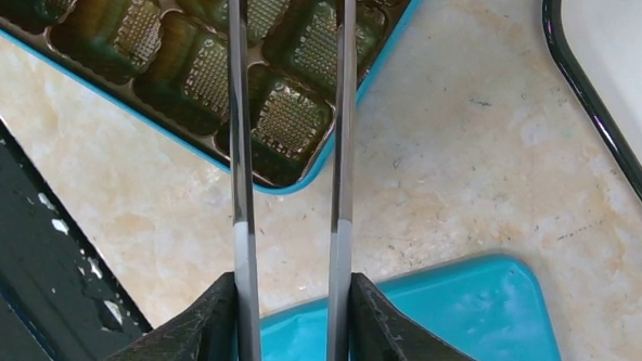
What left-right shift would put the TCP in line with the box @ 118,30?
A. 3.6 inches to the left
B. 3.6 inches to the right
A
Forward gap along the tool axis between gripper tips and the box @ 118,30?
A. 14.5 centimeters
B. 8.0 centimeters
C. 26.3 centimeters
A
